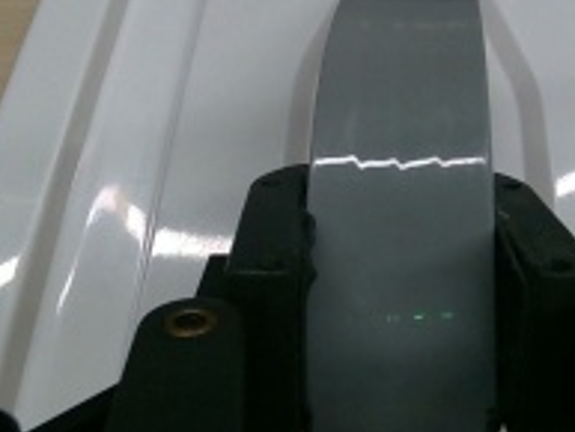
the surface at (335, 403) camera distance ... 8.6 cm
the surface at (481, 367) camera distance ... 8.5 cm
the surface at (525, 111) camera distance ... 18.4 cm
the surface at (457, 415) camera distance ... 8.5 cm
